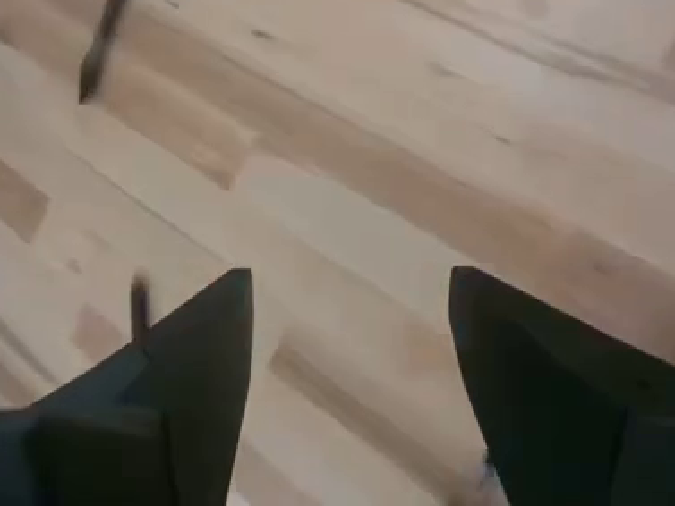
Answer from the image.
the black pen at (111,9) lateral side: Left
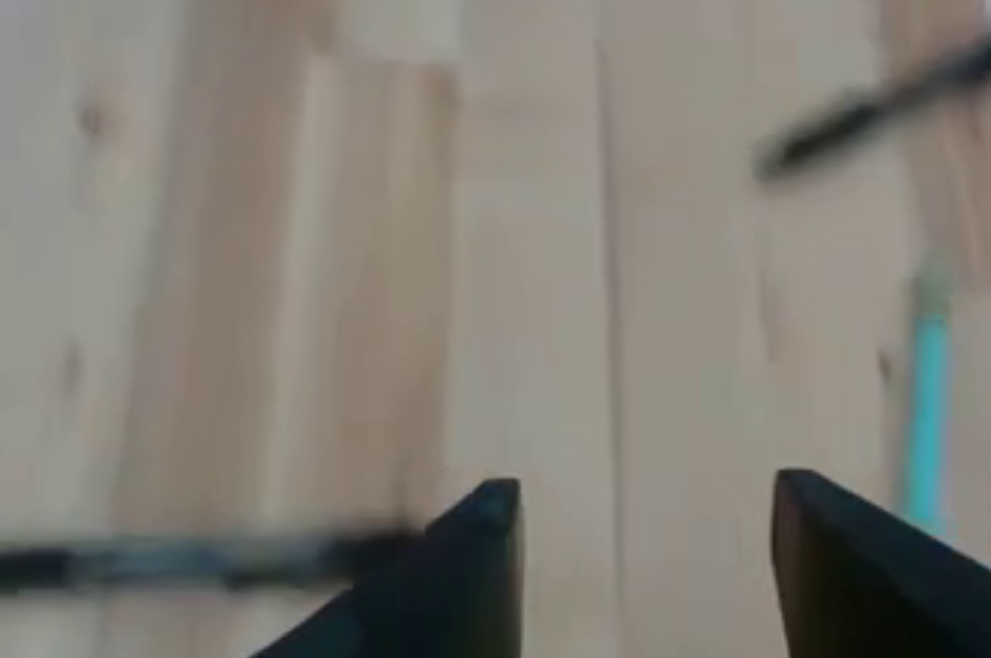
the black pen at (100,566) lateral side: Left
